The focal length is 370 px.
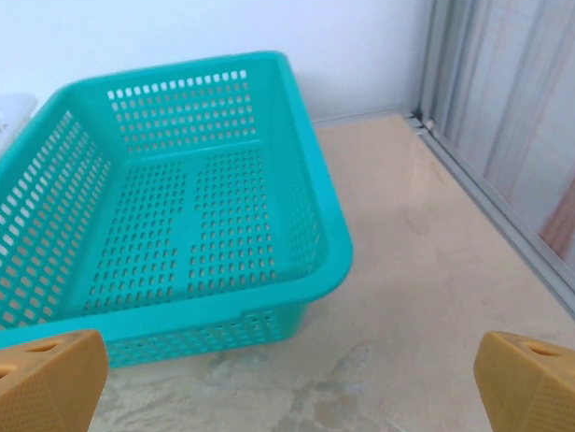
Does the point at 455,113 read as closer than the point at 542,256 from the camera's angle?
No

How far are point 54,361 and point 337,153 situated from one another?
40.0 centimetres

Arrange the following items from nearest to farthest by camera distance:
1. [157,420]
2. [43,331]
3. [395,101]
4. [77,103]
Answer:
1. [43,331]
2. [157,420]
3. [77,103]
4. [395,101]

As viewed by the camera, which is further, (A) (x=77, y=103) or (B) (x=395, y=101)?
(B) (x=395, y=101)

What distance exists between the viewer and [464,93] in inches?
18.32

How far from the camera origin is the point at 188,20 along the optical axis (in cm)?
45.9

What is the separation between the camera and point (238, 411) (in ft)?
0.795

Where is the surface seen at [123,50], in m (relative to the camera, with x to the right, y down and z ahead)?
(-0.211, -0.212, 0.469)

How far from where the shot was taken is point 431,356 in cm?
25.7

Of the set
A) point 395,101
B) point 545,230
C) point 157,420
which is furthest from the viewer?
point 395,101

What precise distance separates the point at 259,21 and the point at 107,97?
21.3cm

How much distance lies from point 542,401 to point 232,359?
229 mm

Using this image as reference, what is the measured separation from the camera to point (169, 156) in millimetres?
466

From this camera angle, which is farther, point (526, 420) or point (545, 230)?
point (545, 230)

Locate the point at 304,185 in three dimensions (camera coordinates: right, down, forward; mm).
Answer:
(12, -22, 264)

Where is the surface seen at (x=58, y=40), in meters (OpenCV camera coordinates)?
(-0.284, -0.217, 0.450)

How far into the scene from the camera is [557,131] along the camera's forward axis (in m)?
0.336

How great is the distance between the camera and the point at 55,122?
1.228 ft

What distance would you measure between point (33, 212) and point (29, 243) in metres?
0.029

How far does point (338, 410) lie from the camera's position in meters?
0.237

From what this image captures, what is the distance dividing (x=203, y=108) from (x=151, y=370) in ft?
1.001

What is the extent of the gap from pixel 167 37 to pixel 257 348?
1.319 ft

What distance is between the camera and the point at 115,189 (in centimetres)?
42.7
